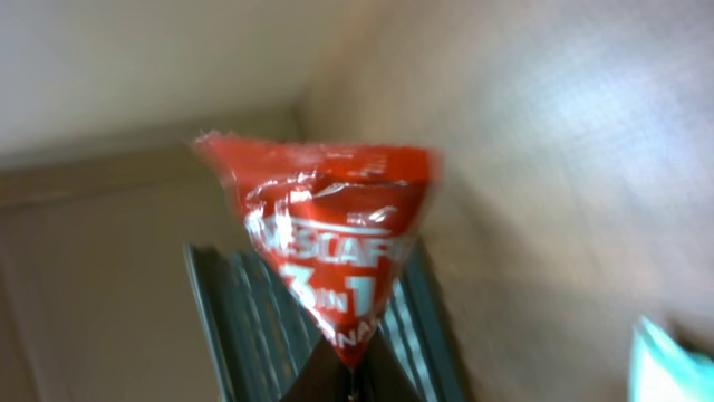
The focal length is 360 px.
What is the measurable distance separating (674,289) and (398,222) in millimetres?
253

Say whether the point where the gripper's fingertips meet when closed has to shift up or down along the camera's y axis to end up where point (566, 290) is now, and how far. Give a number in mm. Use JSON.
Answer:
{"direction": "down", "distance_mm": 41}

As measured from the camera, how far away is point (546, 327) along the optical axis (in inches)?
12.84

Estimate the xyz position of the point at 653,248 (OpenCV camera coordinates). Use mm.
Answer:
(194, 32, 232)

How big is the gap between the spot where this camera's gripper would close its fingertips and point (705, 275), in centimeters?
23.7

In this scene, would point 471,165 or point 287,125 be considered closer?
point 471,165

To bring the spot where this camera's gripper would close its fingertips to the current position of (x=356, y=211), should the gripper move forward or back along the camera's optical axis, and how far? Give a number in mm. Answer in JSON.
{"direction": "back", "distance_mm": 23}

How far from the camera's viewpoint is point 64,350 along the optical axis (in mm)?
639

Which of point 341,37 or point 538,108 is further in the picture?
point 341,37

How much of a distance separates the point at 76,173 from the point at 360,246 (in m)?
0.82

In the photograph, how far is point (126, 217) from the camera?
70.7 centimetres

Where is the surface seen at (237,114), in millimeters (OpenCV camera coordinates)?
(-251, -183, 776)

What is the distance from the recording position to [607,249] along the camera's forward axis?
25.9 centimetres

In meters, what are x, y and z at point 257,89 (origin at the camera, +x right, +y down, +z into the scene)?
(-0.184, -0.209, 0.689)

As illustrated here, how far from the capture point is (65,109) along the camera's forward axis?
54.8cm

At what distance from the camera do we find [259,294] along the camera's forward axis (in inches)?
15.38

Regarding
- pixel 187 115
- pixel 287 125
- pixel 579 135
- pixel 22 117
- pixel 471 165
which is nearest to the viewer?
pixel 579 135

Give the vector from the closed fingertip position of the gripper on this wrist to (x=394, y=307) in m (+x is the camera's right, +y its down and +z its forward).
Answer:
(0.052, 0.102, 0.363)

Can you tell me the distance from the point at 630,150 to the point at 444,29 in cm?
20.1

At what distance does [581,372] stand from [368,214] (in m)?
0.33

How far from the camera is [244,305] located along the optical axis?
1.248ft

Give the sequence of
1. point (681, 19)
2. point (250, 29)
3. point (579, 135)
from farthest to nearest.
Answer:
point (250, 29) > point (579, 135) > point (681, 19)

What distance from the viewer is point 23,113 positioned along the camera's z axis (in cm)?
52.1

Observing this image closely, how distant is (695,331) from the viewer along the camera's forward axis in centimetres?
22.2

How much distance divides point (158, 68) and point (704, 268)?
2.035ft

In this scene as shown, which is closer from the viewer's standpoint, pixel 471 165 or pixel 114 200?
pixel 471 165

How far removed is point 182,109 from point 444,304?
1.872 ft
